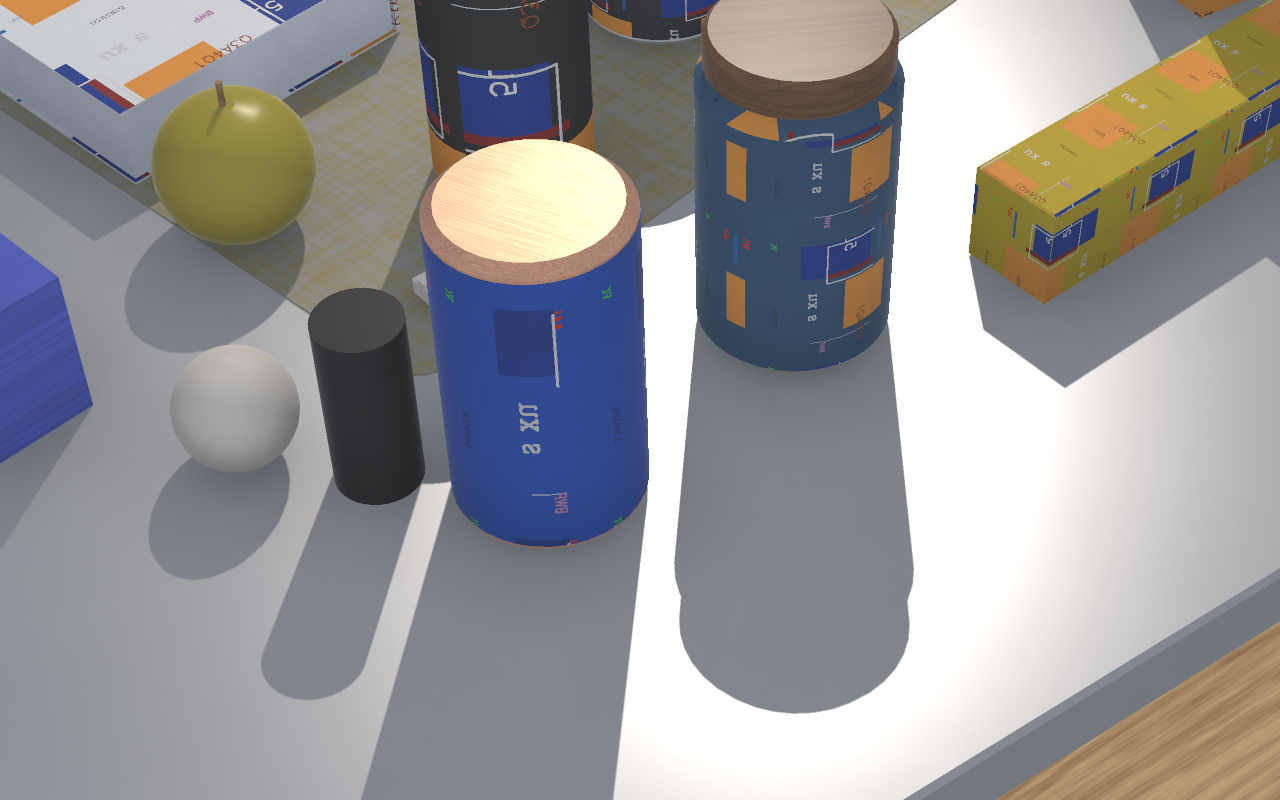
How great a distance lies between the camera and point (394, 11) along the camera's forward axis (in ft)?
3.069

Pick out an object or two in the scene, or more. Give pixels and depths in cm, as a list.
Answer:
- cylinder [367,395]: 71.4 cm
- can [539,340]: 66.4 cm

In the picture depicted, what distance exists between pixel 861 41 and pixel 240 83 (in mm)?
289

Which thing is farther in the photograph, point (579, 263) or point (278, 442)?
point (278, 442)

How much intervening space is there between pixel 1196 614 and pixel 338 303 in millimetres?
288

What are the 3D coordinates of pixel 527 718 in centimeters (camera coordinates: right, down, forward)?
(-3.4, 9.7, 68.3)

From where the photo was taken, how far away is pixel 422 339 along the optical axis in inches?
31.73

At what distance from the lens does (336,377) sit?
71.0 centimetres

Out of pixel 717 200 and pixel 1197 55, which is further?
pixel 1197 55

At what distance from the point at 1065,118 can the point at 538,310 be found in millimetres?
260

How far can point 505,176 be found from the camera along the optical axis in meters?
0.677

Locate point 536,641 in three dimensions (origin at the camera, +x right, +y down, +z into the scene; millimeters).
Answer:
(-32, 75, 705)

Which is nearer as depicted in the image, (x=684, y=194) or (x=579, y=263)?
(x=579, y=263)

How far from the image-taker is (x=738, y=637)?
0.704 metres

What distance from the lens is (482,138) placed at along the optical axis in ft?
2.720

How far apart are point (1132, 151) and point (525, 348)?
264 mm

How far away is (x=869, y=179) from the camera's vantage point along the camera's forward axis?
0.733 m

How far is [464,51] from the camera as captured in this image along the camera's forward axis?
804 millimetres
